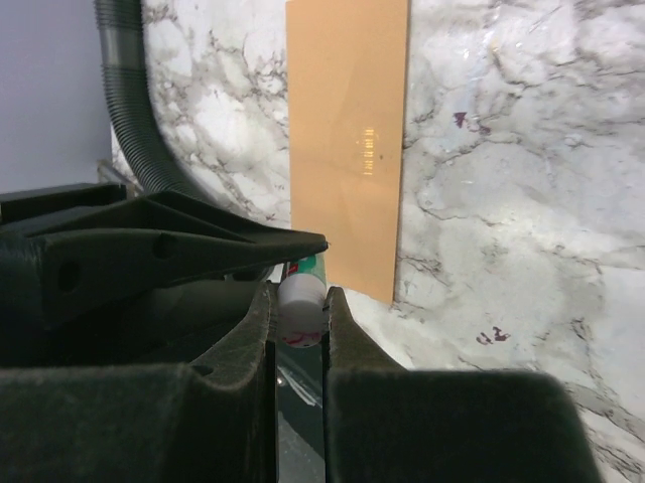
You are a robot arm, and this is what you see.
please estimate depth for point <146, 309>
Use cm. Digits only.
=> 15.5
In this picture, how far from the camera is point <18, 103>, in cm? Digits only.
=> 52.9
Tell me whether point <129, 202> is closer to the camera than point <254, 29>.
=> yes
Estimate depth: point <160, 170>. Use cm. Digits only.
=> 44.3
